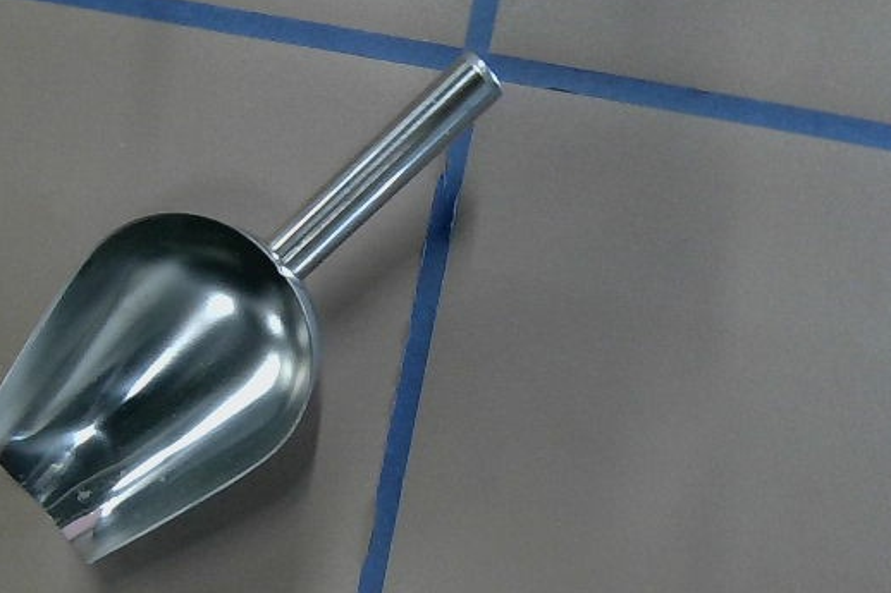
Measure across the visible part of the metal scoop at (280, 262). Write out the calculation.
Actual size ≈ 23.3 cm
Edges: (29, 494), (490, 69)
Apparent size = √((490 - 29)² + (494 - 69)²) = 627 px
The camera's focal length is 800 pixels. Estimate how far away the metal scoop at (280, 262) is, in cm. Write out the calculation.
Distance from the camera = focal length × actual size / apparent size = 800 × 23.3 / 627 = 29.7 cm
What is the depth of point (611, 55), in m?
0.312
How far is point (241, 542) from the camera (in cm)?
32.7
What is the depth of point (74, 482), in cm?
30.9
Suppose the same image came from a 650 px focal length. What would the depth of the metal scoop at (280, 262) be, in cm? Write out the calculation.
Distance from the camera = focal length × actual size / apparent size = 650 × 23.3 / 627 = 24.2 cm
